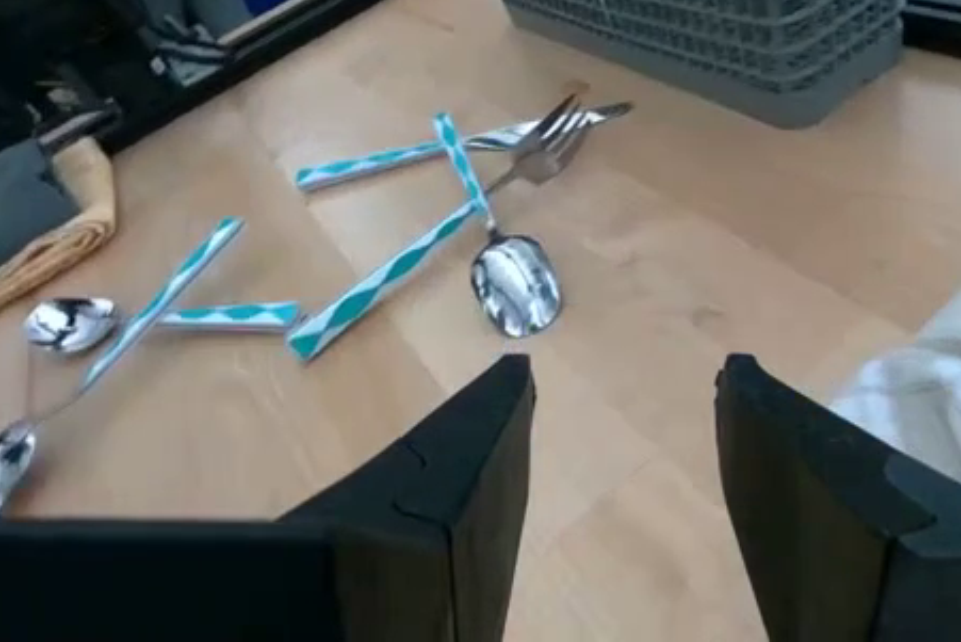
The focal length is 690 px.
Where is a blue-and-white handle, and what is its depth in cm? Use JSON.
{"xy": [322, 329], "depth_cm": 33.4}
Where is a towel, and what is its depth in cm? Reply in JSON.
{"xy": [79, 163], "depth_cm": 59.9}
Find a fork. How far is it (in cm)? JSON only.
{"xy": [548, 148], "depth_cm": 39.8}
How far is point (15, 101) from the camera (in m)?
2.48
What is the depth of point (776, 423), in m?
0.08
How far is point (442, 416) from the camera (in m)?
0.08
